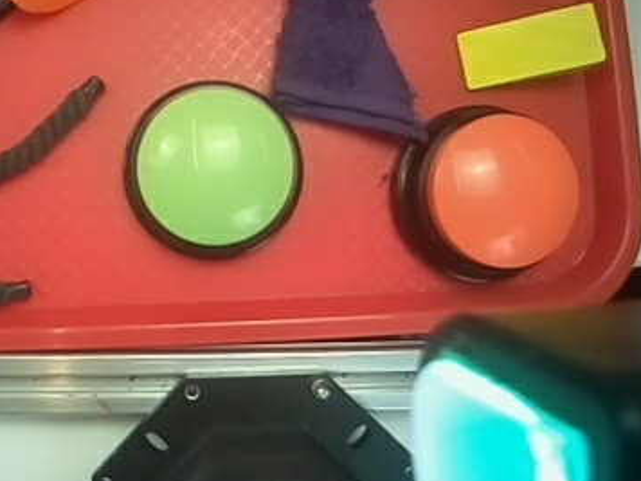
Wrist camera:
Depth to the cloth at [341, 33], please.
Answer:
approximately 292 millimeters
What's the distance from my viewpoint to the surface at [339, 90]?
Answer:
approximately 293 millimeters
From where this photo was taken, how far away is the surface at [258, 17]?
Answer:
approximately 298 millimeters
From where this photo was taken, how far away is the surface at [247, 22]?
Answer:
approximately 297 millimeters
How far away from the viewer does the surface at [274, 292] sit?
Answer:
approximately 299 millimeters
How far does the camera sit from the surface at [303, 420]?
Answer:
approximately 276 millimeters
